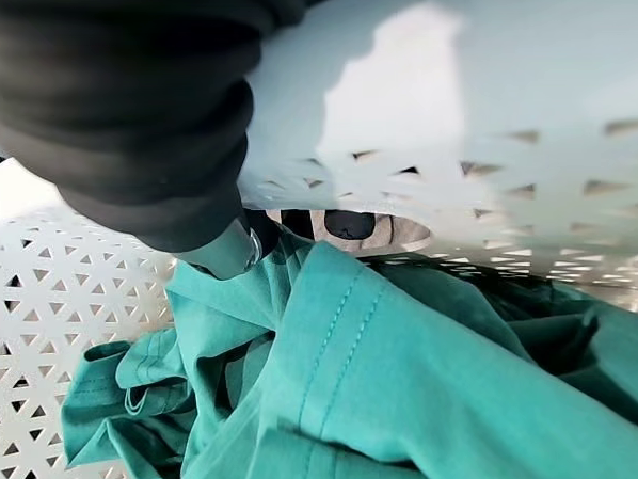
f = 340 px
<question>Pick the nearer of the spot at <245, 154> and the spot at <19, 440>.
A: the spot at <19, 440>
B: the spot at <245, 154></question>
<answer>B</answer>
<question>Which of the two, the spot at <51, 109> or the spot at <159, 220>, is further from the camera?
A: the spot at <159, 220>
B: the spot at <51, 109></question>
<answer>A</answer>
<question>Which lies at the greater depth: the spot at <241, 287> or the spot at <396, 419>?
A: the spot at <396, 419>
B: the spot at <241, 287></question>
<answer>B</answer>
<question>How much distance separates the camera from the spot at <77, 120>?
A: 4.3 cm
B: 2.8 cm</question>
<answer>A</answer>
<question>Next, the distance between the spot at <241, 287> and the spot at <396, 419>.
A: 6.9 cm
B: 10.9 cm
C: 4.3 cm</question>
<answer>A</answer>
